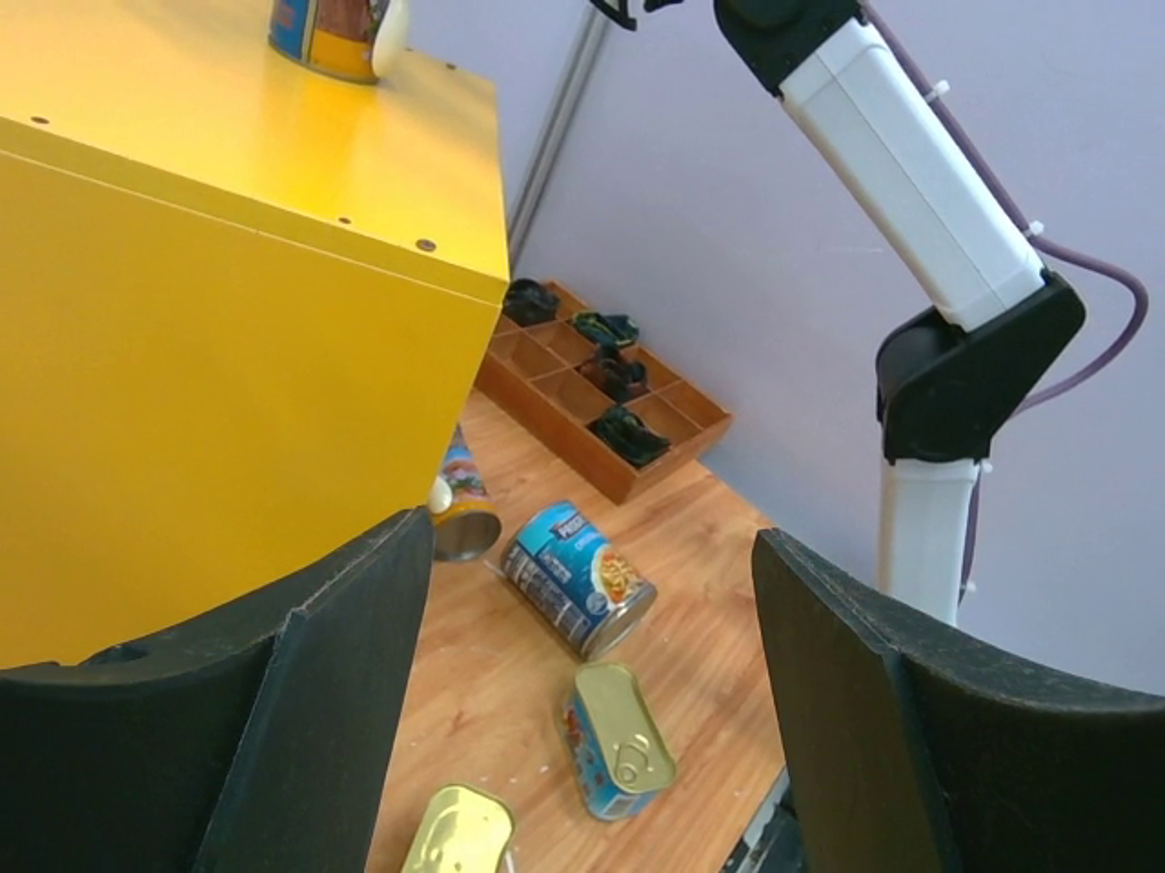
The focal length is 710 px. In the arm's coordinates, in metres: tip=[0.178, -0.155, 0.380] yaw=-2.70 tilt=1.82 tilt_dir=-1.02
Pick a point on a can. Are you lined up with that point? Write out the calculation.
Can: at (565, 564)
Going straight down, the gripper lands: below the picture
Offset right in the picture ~ 0.089 m
Offset up in the picture ~ 0.311 m
Picture right, in the arm's axes = (cos(yaw), sin(yaw)) = (cos(-2.70), sin(-2.70)) = (-0.904, -0.427)
Picture up, in the arm's axes = (-sin(yaw), cos(yaw)) = (0.427, -0.904)
Move = offset right * picture right + offset up * picture up = 0.089 * (-0.904, -0.427) + 0.311 * (0.427, -0.904) = (0.052, -0.319) m
Goal = tip + move = (0.178, -0.155) + (0.052, -0.319) = (0.230, -0.474) m
Distance to move = sqrt(0.052**2 + (-0.319)**2) = 0.323 m
Lined up (within 0.02 m)? 0.323 >= 0.02, so no
